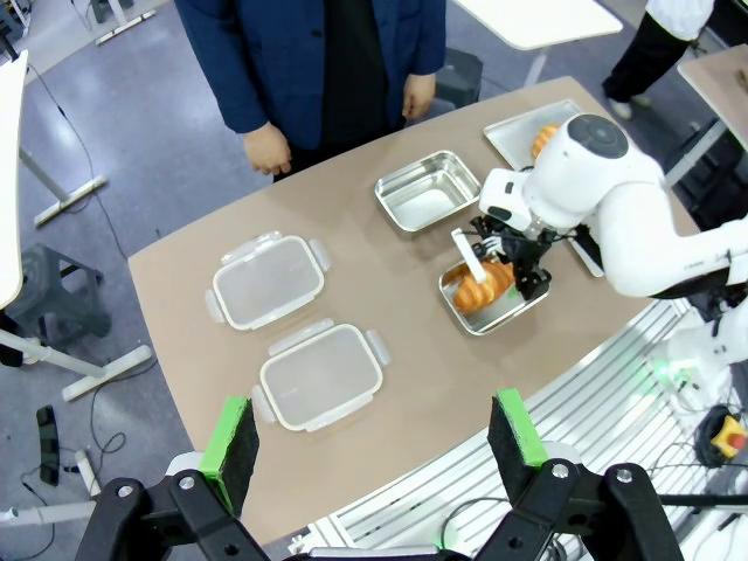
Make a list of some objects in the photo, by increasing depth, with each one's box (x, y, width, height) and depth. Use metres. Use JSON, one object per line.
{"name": "clear plastic lid", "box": [261, 320, 128, 111], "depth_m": 0.693}
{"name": "croissant", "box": [453, 262, 61, 52], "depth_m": 0.719}
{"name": "clear plastic lid", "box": [213, 236, 111, 94], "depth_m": 0.741}
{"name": "metal food container", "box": [439, 262, 110, 73], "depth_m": 0.746}
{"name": "metal food container", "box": [375, 151, 105, 85], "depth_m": 0.826}
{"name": "croissant", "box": [531, 124, 29, 36], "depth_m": 0.852}
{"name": "metal food container", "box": [484, 99, 99, 70], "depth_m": 0.892}
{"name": "gray plastic stool", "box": [6, 244, 105, 103], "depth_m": 1.160}
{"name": "black power strip", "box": [36, 406, 24, 80], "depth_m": 1.344}
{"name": "gray plastic stool", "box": [436, 48, 47, 61], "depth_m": 1.576}

